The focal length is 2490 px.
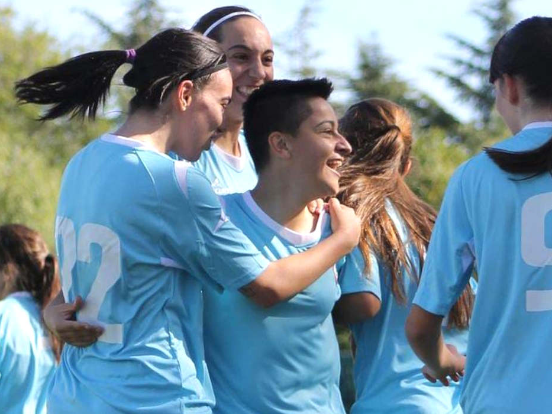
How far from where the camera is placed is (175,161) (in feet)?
25.0

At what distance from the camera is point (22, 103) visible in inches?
326

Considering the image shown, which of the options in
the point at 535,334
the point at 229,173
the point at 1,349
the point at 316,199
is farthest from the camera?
the point at 1,349

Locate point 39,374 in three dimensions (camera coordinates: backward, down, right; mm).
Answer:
(-14328, 960, -1357)

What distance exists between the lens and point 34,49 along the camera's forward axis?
77.2 meters

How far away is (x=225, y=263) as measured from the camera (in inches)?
300

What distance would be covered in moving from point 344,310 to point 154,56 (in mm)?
1445

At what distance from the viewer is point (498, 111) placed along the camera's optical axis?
7.65 m

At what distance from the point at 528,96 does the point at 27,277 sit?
25.4ft

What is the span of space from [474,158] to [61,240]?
141 centimetres

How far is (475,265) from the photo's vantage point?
7700 millimetres

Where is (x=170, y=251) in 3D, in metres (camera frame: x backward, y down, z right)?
(-7.53, 0.13, -0.32)

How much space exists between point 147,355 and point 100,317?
26 centimetres

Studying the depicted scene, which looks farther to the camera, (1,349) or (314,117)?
(1,349)

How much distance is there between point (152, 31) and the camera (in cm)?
7652

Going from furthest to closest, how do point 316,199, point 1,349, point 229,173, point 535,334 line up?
point 1,349 → point 229,173 → point 316,199 → point 535,334

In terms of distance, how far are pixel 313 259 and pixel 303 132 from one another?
64cm

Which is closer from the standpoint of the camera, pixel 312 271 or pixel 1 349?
pixel 312 271

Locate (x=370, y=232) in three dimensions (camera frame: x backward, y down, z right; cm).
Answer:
(-903, 9, 34)

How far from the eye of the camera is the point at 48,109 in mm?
8403

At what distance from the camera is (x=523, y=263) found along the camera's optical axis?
7.00 m

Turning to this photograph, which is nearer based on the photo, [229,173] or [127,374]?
[127,374]

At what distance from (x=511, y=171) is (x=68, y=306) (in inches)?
61.2
